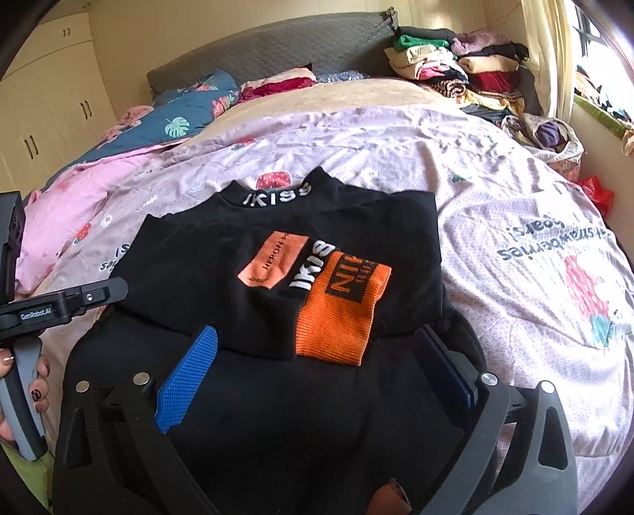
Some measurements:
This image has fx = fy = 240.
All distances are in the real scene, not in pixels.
The segment joining point column 315, row 93 and point column 217, row 235 has a length of 1.110 m.
Of point column 357, row 173 and point column 313, row 371, the one farther from the camera is point column 357, row 173.
The camera's distance to point column 217, row 235 is greater than its distance to point column 311, row 277 by 0.056 m.
